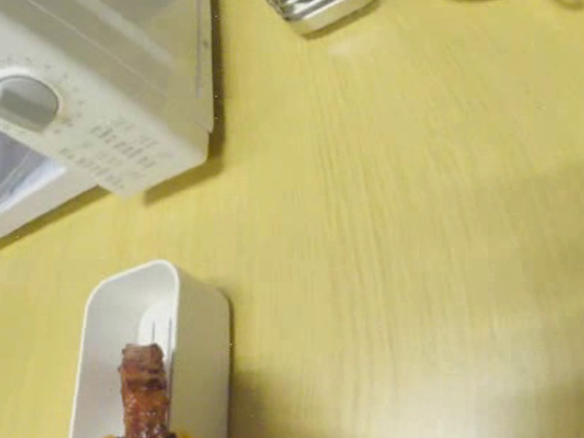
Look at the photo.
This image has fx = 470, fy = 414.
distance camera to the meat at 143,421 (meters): 0.12
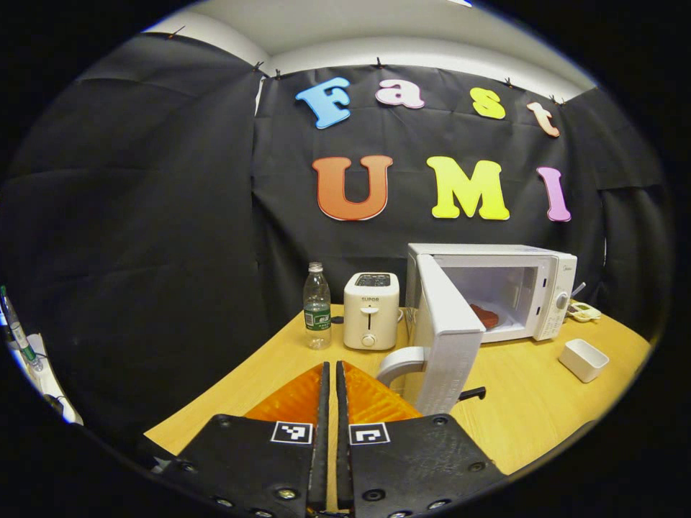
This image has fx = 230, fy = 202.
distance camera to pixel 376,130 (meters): 0.80
